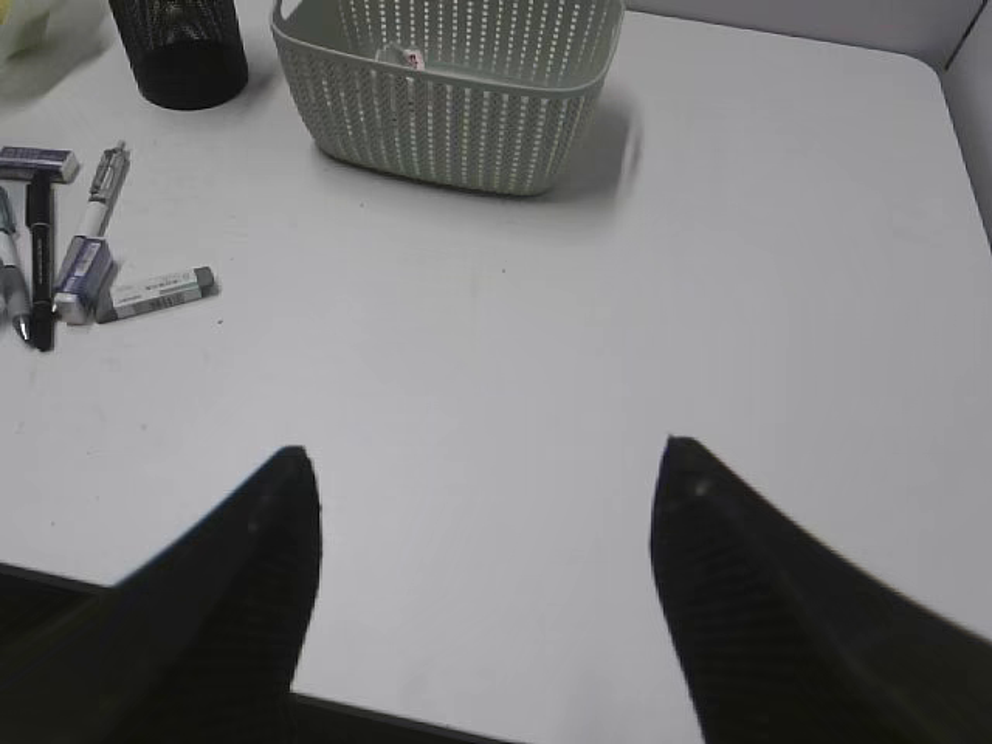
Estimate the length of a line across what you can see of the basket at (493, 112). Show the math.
True size ~ 18.8 cm
Edges: (293, 97), (597, 97)
Size in the image = 597 - 293 = 304 px
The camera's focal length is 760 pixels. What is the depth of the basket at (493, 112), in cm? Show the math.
Depth = focal length * true size / size in the image = 760 * 18.8 / 304 = 47.0 cm
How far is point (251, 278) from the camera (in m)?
0.45
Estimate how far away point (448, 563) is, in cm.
35.3
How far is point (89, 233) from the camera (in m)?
0.45
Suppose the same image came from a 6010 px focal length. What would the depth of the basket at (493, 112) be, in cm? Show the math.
Depth = focal length * true size / size in the image = 6010 * 18.8 / 304 = 371.7 cm
